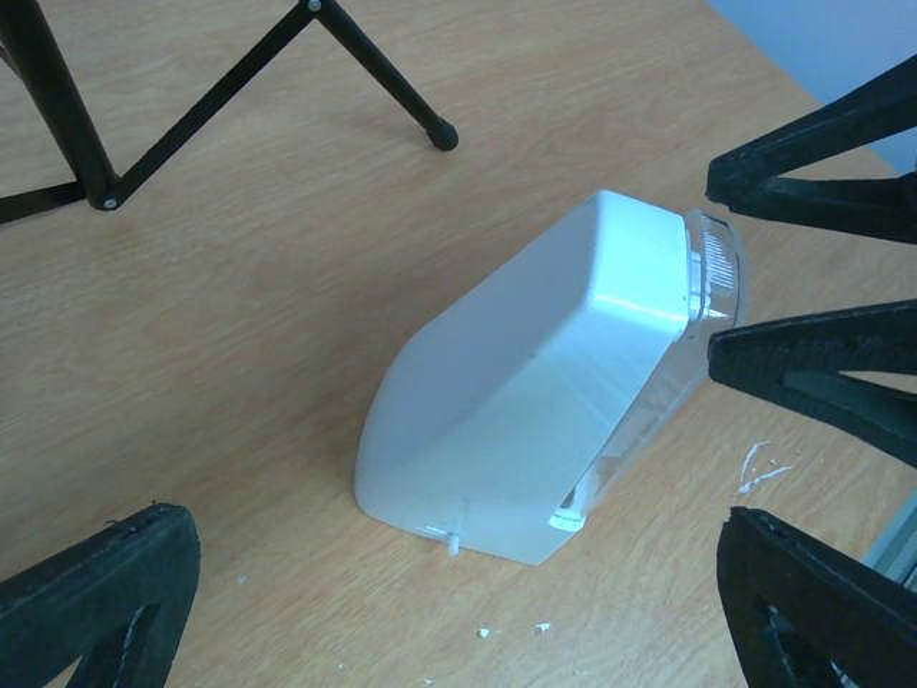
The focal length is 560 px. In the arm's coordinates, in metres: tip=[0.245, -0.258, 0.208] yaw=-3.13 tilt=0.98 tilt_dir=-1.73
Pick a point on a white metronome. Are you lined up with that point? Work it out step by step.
White metronome: at (510, 412)
Where the gripper would land, going straight down: (358, 606)
Offset right in the image ≈ 0.031 m
Offset up in the image ≈ 0.047 m
Image right, in the arm's axes = (cos(yaw), sin(yaw)) = (cos(-3.13), sin(-3.13)) = (-1.000, -0.012)
Image up, in the arm's axes = (-sin(yaw), cos(yaw)) = (0.012, -1.000)
Move = offset right × image right + offset up × image up = 0.031 × (-1.000, -0.012) + 0.047 × (0.012, -1.000) = (-0.030, -0.047) m
New position = tip + move = (0.245, -0.258) + (-0.030, -0.047) = (0.215, -0.305) m
Distance to move = √((-0.030)² + (-0.047)²) = 0.056 m
Lined up (within 0.02 m)? 0.056 ≥ 0.02, so no
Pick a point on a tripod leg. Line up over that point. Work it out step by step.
Tripod leg: at (335, 20)
Where the gripper would land, going straight down: (358, 606)
Offset right in the image ≈ -0.045 m
Offset up in the image ≈ 0.257 m
Image right, in the arm's axes = (cos(yaw), sin(yaw)) = (cos(-3.13), sin(-3.13)) = (-1.000, -0.012)
Image up, in the arm's axes = (-sin(yaw), cos(yaw)) = (0.012, -1.000)
Move = offset right × image right + offset up × image up = -0.045 × (-1.000, -0.012) + 0.257 × (0.012, -1.000) = (0.048, -0.256) m
New position = tip + move = (0.245, -0.258) + (0.048, -0.256) = (0.293, -0.514) m
Distance to move = √(0.048² + (-0.256)²) = 0.260 m
Lined up already (within 0.02 m)? 0.260 ≥ 0.02, so no
